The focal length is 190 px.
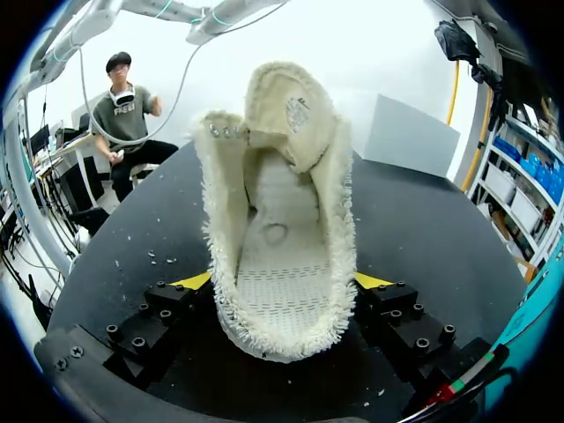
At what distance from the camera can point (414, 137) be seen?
311 millimetres

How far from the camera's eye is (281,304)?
93 mm

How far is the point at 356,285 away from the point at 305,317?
3.1 cm

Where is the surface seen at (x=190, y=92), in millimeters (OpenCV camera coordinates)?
(-757, -950, 1166)

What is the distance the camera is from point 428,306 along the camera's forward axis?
103mm

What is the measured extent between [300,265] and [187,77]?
1660 mm

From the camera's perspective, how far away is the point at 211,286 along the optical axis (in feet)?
0.296

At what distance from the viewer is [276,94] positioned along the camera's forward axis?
0.439ft

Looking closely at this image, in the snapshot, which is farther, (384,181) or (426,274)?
(384,181)

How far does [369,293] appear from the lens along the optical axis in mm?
73

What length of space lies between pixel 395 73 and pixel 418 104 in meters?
0.367

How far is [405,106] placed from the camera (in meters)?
0.270

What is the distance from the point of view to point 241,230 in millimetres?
138

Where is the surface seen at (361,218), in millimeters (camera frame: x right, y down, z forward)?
(85, 10, 191)

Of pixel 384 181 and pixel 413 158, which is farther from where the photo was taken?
pixel 413 158

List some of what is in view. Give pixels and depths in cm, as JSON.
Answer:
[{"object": "shoe", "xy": [282, 221], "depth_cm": 15.2}]

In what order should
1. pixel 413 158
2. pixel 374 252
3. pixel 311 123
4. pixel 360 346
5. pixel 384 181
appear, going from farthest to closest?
pixel 413 158
pixel 384 181
pixel 374 252
pixel 311 123
pixel 360 346

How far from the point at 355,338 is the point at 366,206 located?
157mm
